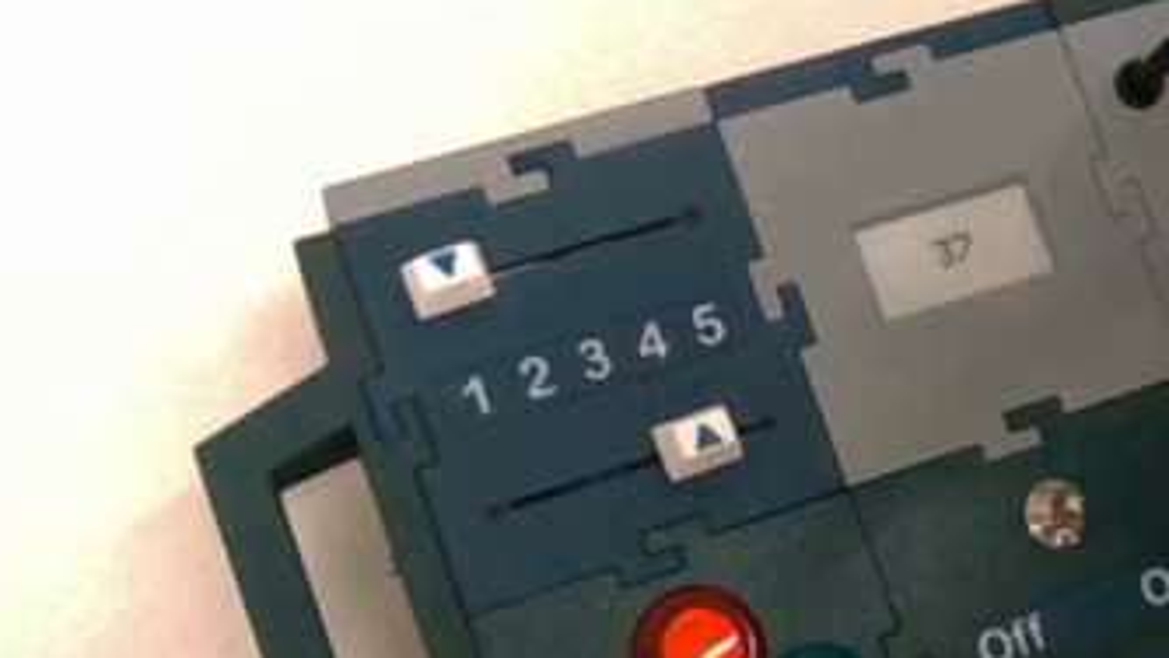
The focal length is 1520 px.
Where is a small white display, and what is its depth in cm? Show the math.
Location: (950, 246)
Opposite edges: (870, 276), (1037, 225)
Span in pixels = √((1037 − 870)² + (276 − 225)²) = 175 px
Physical span ≈ 4.9 cm
Depth = focal length × physical span ÷ span in pixels = 1520 × 4.9 ÷ 175 = 42.6 cm
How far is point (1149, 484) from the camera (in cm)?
40.5
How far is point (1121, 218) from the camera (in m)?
0.412
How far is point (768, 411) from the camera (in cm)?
38.9
